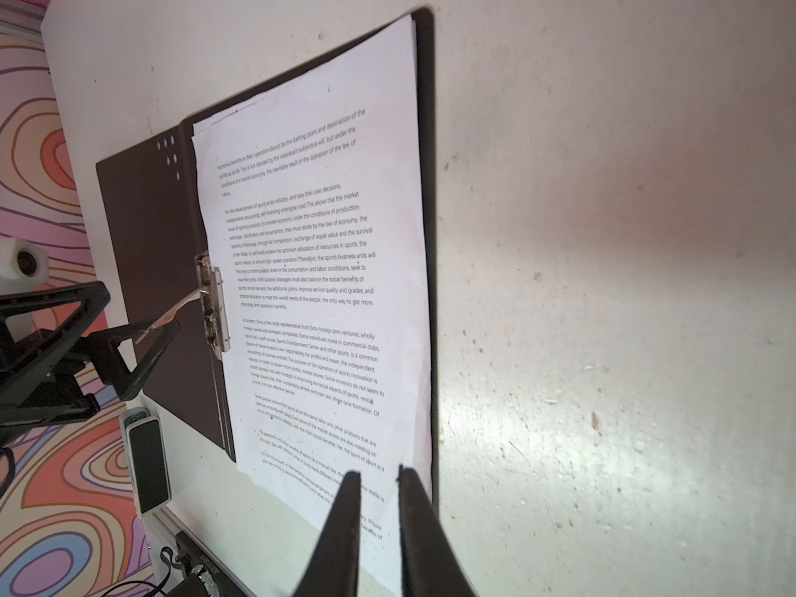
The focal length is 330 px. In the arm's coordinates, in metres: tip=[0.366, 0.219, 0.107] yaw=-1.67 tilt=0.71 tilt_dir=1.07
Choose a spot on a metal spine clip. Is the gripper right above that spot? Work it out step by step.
Metal spine clip: pixel (213, 305)
Spot straight below the gripper: (488, 373)
Error right in the image ≈ -0.257 m
Error up in the image ≈ -0.003 m
Image right, in the arm's axes = (cos(yaw), sin(yaw)) = (cos(-1.67), sin(-1.67)) = (-0.099, -0.995)
Image up, in the arm's axes = (-sin(yaw), cos(yaw)) = (0.995, -0.099)
Move = error right × image right + error up × image up = -0.257 × (-0.099, -0.995) + (-0.003) × (0.995, -0.099) = (0.022, 0.256) m
Target = tip + move = (0.366, 0.219) + (0.022, 0.256) = (0.388, 0.475) m
Length of the move = √(0.022² + 0.256²) = 0.257 m
Lined up (within 0.02 m)? 0.257 ≥ 0.02, so no
